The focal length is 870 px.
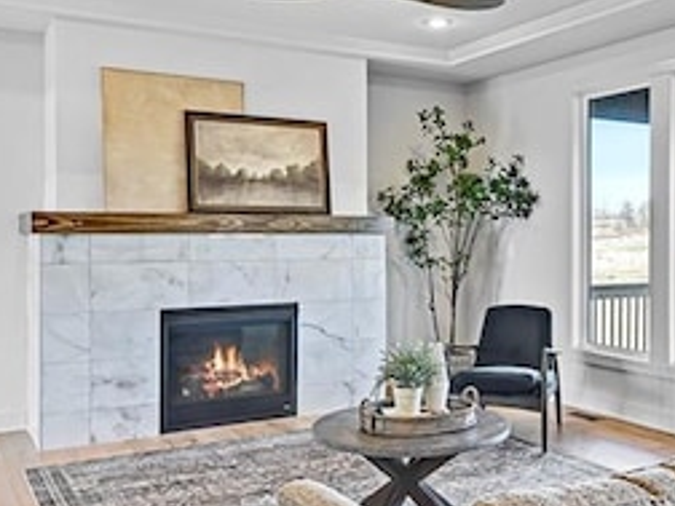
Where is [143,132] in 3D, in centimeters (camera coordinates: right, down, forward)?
(-115, -73, 546)

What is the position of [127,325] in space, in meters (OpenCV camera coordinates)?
(-1.22, 0.43, 5.32)

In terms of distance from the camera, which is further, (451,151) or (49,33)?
(451,151)

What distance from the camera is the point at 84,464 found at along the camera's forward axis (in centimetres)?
477

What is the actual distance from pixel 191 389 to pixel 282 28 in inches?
92.5

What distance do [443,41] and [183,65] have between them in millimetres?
1736

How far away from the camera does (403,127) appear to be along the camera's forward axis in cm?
681

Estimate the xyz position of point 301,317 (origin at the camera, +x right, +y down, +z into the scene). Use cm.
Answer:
(-22, 42, 579)

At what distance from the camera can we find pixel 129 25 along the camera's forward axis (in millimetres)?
5395

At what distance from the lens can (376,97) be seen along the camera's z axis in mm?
6712

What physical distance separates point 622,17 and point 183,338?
3.24m

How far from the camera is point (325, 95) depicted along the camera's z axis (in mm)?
6006

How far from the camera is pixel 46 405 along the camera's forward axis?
5143 millimetres

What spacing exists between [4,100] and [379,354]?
2.87m

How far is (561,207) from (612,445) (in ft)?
6.03

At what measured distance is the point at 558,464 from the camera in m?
4.54

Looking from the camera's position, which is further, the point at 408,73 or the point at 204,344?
the point at 408,73

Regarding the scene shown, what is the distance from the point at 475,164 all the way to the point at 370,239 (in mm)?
1321

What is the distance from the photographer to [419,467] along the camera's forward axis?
364cm

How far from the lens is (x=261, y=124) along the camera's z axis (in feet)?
18.9
